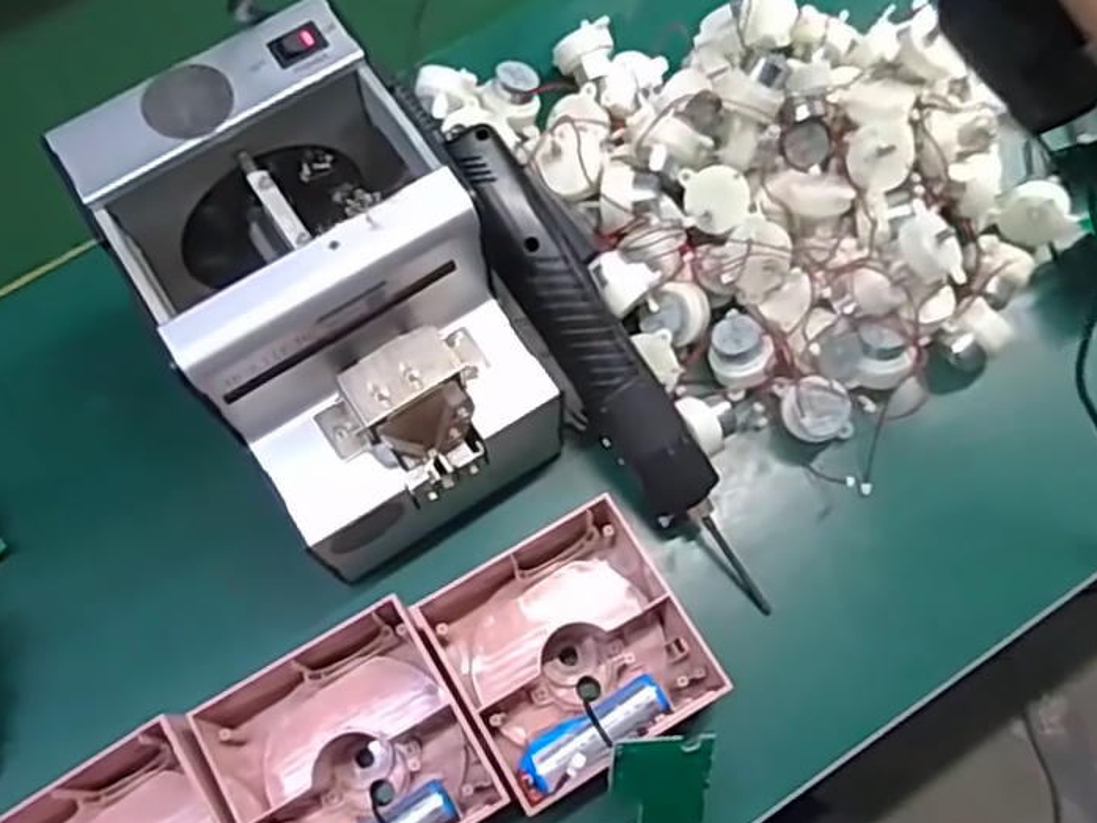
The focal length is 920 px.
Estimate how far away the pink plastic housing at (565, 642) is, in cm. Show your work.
Edges: (468, 714), (671, 590)
Actual size: about 10.8 cm
Size in pixels = sqrt((671 - 468)^2 + (714 - 590)^2) = 238 px
Distance = focal length * actual size / size in pixels = 920 * 10.8 / 238 = 41.7 cm
